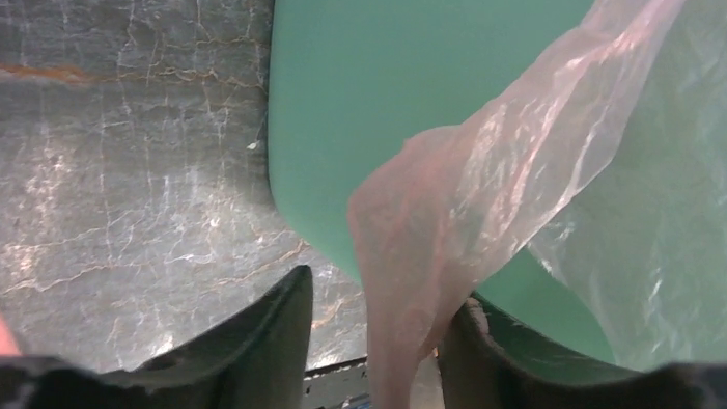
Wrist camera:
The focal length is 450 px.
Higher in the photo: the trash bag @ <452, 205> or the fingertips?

The trash bag @ <452, 205>.

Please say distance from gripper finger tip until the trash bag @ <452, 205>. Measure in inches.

1.9 inches.

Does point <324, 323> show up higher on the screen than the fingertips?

No.

